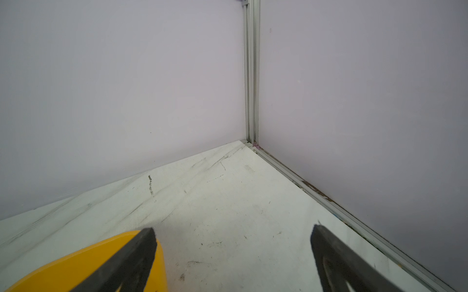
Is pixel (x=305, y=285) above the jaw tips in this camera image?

No.

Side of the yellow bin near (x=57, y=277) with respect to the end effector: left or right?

For the yellow bin, it's left.

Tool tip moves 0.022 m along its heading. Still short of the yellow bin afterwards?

yes

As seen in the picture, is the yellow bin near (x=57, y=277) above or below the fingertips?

In the picture, the yellow bin near (x=57, y=277) is below the fingertips.

